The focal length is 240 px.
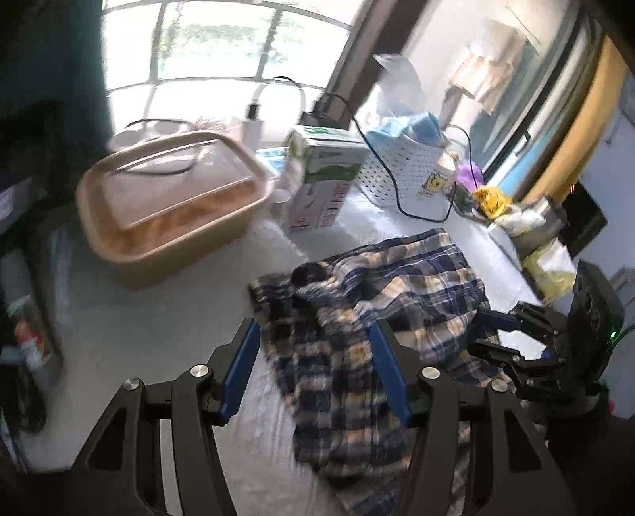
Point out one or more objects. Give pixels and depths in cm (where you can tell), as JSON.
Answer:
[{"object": "pants", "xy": [369, 302]}, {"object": "tan lidded plastic box", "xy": [175, 199], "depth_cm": 16.5}]

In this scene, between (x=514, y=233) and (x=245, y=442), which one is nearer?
(x=245, y=442)

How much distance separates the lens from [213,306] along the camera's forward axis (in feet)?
0.619

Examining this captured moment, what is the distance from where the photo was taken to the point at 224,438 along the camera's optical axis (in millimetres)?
131

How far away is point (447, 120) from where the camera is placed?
5.066ft

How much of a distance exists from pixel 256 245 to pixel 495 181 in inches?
42.37

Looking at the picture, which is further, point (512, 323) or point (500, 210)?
point (500, 210)

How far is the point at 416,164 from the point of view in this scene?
316mm

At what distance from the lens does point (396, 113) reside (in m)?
0.291

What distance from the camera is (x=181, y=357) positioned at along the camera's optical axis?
0.508 feet

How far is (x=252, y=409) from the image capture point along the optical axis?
152 millimetres

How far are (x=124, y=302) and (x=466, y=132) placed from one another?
211.8 centimetres

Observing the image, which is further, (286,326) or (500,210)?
(500,210)

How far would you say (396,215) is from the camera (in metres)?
0.360

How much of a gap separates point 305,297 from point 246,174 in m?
0.126

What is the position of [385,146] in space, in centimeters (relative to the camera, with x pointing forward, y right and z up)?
(28.9, 9.4, 15.3)

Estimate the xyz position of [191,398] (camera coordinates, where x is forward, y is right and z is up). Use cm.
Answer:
(6.1, -3.9, -4.3)

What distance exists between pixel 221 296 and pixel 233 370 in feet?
0.424
